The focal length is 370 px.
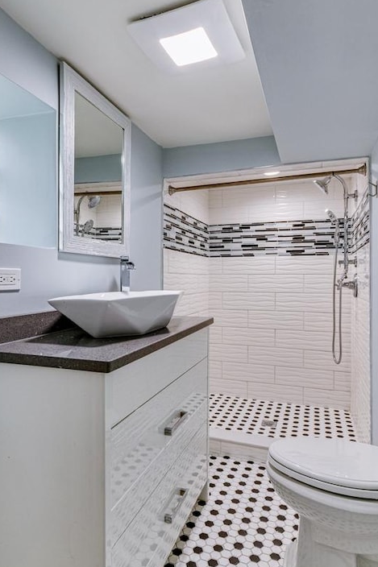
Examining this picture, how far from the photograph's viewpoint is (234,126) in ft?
7.56

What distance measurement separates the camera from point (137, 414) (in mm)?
1154

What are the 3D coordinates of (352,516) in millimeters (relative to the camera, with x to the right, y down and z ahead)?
(522, 748, 1231)

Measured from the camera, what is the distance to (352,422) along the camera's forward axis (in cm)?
295

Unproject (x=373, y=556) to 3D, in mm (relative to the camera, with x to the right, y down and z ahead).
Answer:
(642, 952, 1347)

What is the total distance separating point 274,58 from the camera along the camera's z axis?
4.10 feet

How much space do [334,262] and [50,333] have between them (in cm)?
236

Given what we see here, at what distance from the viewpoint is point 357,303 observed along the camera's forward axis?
282 cm

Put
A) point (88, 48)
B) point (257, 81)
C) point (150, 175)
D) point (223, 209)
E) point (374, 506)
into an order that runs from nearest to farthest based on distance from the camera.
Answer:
point (374, 506) → point (88, 48) → point (257, 81) → point (150, 175) → point (223, 209)

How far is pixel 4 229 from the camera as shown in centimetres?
152

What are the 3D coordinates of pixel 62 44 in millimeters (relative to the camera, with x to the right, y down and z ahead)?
(-521, -981, 1465)

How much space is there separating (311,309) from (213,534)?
2120 millimetres

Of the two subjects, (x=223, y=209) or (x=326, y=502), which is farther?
(x=223, y=209)

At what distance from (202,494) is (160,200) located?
6.09 ft

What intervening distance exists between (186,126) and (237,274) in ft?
5.43

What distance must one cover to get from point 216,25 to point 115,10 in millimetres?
369

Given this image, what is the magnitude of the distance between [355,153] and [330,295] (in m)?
1.41

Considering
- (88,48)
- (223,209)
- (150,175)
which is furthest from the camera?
(223,209)

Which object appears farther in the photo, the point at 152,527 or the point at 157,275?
the point at 157,275

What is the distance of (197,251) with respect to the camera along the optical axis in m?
3.37

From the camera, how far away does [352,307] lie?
10.3ft

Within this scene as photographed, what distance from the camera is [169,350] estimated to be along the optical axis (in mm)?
1432

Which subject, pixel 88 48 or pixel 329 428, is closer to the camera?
pixel 88 48
